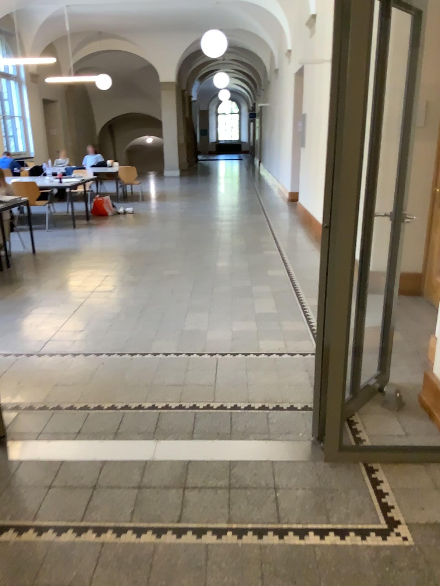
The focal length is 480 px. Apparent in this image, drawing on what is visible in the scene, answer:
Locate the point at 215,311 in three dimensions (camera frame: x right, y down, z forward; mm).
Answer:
(-32, 218, 4258)

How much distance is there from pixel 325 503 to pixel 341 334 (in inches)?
28.6

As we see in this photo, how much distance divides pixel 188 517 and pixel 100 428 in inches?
31.7

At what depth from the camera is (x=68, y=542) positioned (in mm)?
1860

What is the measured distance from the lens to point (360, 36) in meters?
1.90

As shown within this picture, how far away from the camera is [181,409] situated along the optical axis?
275 cm

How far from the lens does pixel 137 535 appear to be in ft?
6.19

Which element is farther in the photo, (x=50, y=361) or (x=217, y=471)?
(x=50, y=361)

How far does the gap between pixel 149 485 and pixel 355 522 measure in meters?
0.89

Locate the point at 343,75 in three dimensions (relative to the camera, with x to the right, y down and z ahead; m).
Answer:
(0.49, -0.84, 1.92)

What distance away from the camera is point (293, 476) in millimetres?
2205

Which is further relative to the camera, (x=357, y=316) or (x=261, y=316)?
(x=261, y=316)

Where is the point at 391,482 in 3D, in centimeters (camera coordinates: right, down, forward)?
(77, 87, 215)

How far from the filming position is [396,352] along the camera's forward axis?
2.78 metres

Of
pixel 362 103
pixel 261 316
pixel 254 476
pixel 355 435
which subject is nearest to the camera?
pixel 362 103

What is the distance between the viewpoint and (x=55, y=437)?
2.51m

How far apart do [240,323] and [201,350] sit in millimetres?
591

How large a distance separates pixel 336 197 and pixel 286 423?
1.26m

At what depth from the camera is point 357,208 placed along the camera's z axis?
2.00 meters

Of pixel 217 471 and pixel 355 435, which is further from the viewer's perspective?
pixel 355 435

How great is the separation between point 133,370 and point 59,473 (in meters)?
1.04

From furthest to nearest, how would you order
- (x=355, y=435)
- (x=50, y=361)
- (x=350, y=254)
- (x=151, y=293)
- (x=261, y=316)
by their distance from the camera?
1. (x=151, y=293)
2. (x=261, y=316)
3. (x=50, y=361)
4. (x=355, y=435)
5. (x=350, y=254)

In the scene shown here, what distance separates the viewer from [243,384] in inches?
119
